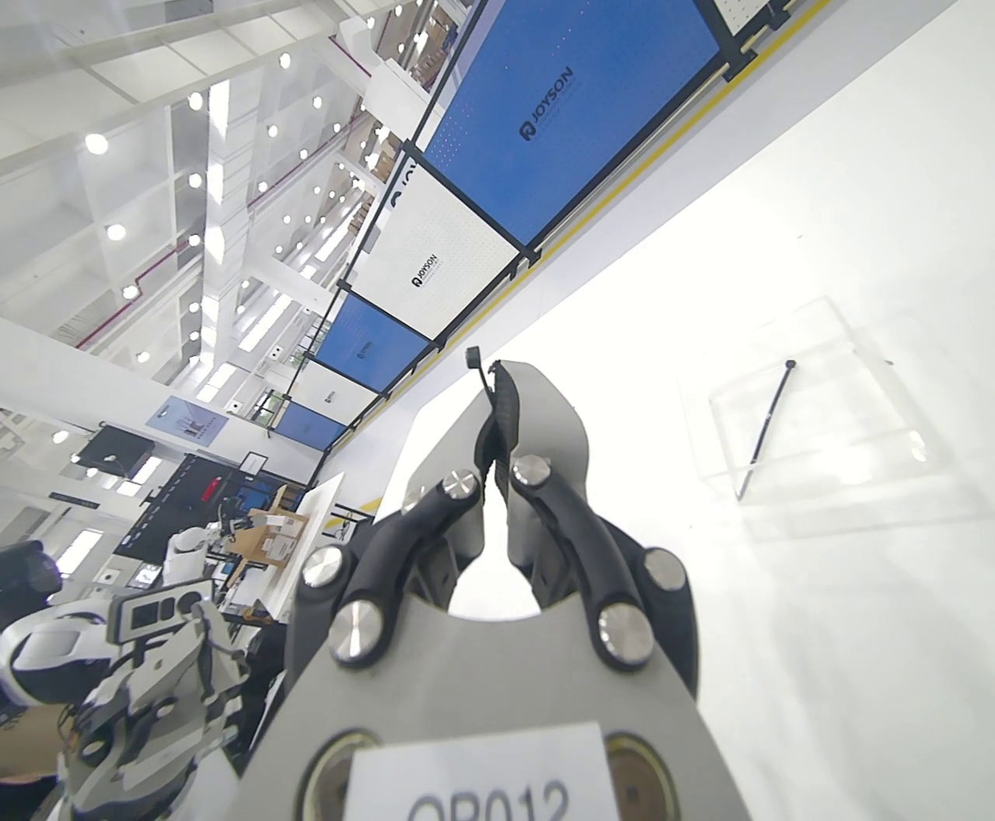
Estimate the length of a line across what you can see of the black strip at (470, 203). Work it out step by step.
Physical size ≈ 104.5 cm
Edge pixels: (403, 143), (525, 253)
Apparent size = sqrt((525 - 403)^2 + (253 - 143)^2) = 164 px
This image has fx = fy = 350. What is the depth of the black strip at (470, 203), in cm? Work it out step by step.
Distance from the camera = focal length * physical size / apparent size = 350 * 104.5 / 164 = 223.0 cm
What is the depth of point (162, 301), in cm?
471.3
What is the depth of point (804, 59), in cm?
130.2
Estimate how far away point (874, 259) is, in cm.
22.8
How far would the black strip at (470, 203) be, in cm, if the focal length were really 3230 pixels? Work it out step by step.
Distance from the camera = focal length * physical size / apparent size = 3230 * 104.5 / 164 = 2058.1 cm
